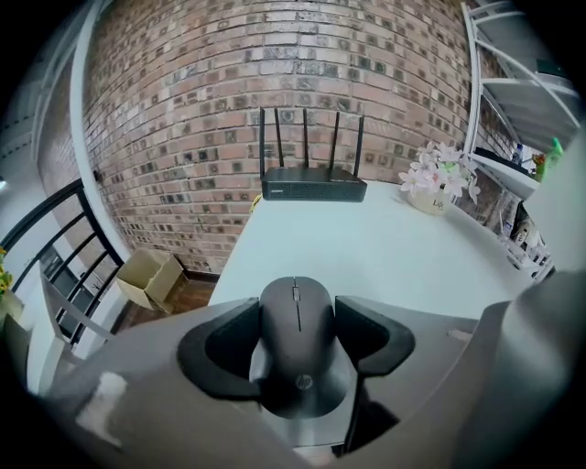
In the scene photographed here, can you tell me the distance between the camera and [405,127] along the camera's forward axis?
15.28 inches

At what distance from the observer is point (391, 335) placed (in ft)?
0.17

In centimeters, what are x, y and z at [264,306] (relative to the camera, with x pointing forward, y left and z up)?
(11.0, 2.7, -6.6)

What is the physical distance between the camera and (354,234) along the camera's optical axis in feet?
0.69

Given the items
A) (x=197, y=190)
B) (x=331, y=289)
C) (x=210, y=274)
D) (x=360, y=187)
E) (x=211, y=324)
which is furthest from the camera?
(x=210, y=274)

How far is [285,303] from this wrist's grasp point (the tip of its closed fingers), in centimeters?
1.9

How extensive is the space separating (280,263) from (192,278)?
1.16m

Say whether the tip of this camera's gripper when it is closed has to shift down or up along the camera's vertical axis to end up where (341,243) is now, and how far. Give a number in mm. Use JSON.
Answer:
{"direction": "up", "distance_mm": 34}

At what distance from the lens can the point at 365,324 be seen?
72 millimetres

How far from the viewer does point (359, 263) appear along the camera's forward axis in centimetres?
16.5

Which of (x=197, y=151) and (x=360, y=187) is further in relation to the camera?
(x=197, y=151)

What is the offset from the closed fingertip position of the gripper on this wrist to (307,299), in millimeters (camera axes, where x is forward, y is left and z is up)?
(0, -2, -5)

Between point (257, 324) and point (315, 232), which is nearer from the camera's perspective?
point (257, 324)

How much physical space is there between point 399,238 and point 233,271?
261 mm

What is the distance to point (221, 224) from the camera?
2.153 ft

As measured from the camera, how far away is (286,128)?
42.4cm

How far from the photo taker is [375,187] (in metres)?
0.44

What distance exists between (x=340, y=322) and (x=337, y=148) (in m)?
0.54

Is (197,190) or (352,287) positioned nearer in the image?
(352,287)

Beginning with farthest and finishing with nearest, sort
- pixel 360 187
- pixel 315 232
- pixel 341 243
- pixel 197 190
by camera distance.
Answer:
pixel 197 190
pixel 360 187
pixel 315 232
pixel 341 243

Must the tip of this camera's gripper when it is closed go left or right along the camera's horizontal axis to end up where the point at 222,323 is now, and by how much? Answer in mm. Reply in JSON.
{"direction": "left", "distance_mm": 49}

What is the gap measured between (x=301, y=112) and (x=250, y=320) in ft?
1.84

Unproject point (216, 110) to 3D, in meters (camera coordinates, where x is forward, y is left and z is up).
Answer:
(0.369, 0.289, 0.437)

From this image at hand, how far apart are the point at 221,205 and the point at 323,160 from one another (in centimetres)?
48.9

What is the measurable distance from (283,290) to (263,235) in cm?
10.6

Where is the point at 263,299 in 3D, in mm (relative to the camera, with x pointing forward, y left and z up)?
(114, 29, -62)

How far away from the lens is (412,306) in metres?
0.11
